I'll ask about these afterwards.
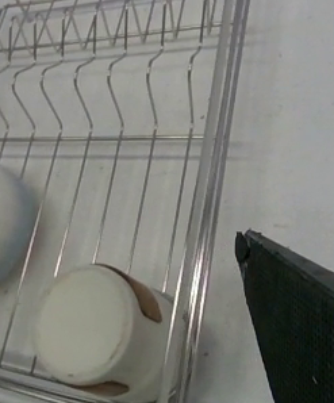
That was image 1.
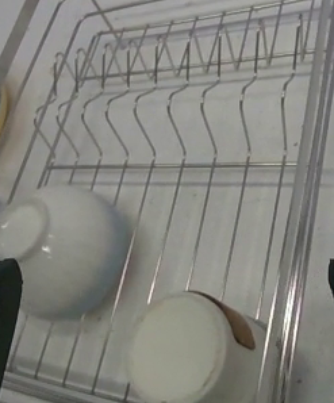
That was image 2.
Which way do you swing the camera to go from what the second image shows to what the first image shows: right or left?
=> right
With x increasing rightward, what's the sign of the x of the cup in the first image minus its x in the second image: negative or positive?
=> negative
